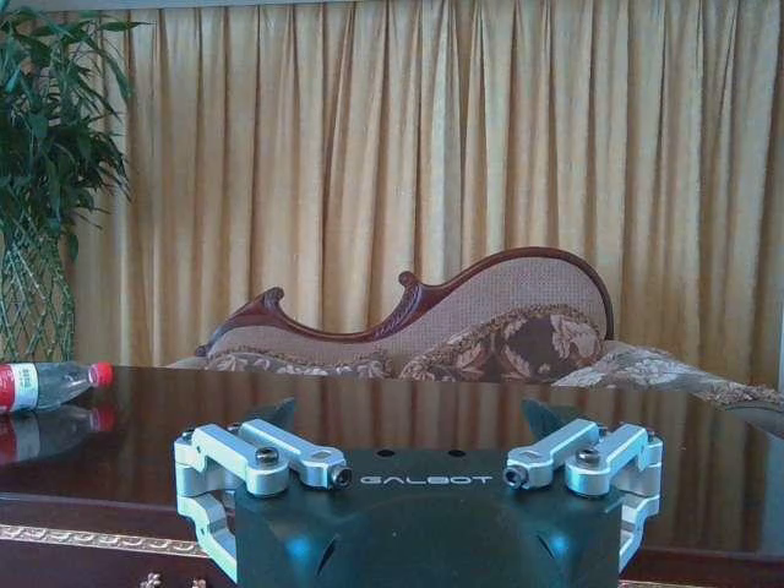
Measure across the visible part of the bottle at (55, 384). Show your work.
True span ≈ 5.4 cm
Edge pixels: (54, 363), (56, 405)
Apparent span = √((56 - 54)² + (405 - 363)²) = 42 px
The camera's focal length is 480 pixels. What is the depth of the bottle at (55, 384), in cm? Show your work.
Distance from the camera = focal length × true span / apparent span = 480 × 5.4 / 42 = 61.7 cm
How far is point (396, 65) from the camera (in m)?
2.459
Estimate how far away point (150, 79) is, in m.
2.577
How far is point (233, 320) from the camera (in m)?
2.040
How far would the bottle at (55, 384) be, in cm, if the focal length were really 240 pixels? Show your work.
Distance from the camera = focal length × true span / apparent span = 240 × 5.4 / 42 = 30.9 cm
